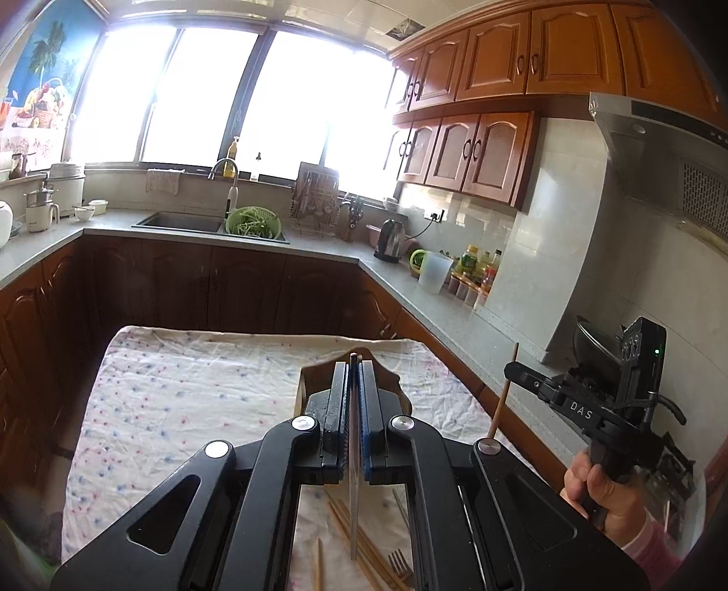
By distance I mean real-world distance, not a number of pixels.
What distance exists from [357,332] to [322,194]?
836 millimetres

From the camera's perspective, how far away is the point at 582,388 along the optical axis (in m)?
0.556

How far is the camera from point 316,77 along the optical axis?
5.047ft

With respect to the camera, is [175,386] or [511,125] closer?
[175,386]

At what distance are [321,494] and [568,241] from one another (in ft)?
3.211

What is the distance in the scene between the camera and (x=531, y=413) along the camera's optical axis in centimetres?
50.4

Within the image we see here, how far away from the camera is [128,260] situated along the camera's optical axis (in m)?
0.994

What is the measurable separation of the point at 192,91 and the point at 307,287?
160.7 cm

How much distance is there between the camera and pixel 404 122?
1.575m

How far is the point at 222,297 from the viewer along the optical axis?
124.9 cm

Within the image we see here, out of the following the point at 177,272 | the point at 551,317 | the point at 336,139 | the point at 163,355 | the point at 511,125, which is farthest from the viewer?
the point at 336,139

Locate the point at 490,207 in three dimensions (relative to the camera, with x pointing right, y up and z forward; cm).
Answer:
(75.0, 48.4, 130.9)

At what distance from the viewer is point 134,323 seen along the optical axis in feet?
3.674

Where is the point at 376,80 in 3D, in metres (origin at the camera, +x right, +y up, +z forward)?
(0.202, 1.664, 1.667)

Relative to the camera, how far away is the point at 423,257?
1186mm

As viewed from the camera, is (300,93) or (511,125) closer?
(511,125)

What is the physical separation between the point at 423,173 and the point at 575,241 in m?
0.929

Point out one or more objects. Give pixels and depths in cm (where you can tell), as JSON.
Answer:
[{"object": "sink", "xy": [182, 222], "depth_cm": 135.7}, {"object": "fork", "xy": [401, 564]}, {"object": "white spotted cloth", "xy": [182, 400], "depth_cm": 39.2}, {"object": "green colander", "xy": [253, 223], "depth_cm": 140.8}, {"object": "thin metal utensil handle", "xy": [354, 509]}]
